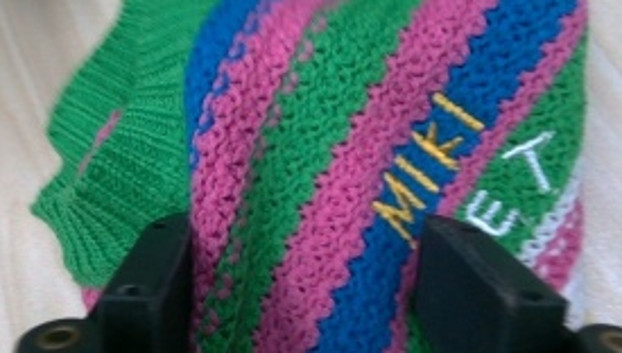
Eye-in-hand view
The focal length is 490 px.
Kindly provide the distance between the striped fabric @ (324, 168) and the spot at pixel (64, 28).
Answer:
About 4.7 inches.
Check if the spot at pixel (35, 1) is closer to camera than the spot at pixel (363, 351). True or false?
Answer:
false
Estimate depth: the spot at pixel (322, 207).
Answer:
I'd estimate 3.6 inches.
Report the depth value at the striped fabric @ (324, 168).
Answer:
3.6 inches from the camera.
Let me know the depth of the spot at pixel (482, 265).
Answer:
Estimated at 2.9 inches.
Tell me if the spot at pixel (64, 28) is farther away than the spot at pixel (141, 268). True or false?
Answer:
true
